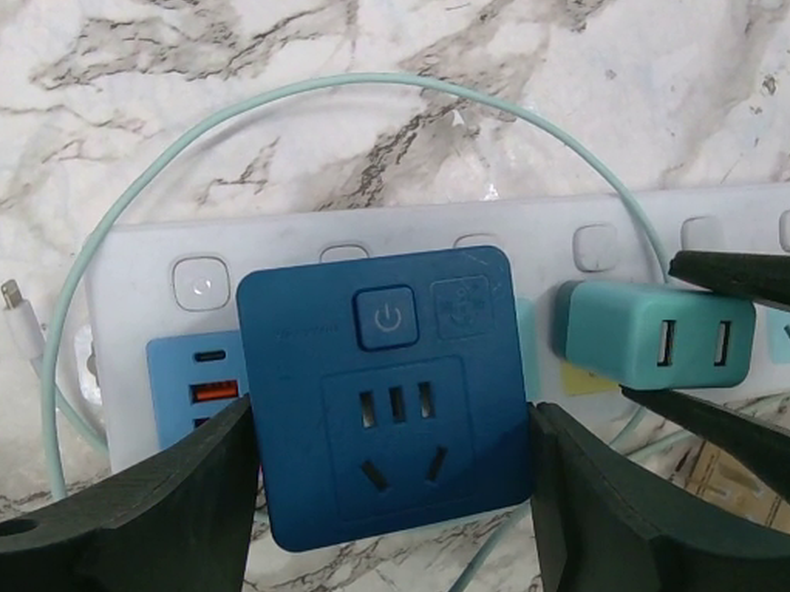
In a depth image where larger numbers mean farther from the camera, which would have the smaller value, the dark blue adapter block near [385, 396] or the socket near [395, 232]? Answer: the dark blue adapter block
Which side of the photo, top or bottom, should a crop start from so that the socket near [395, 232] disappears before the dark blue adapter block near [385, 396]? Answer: top
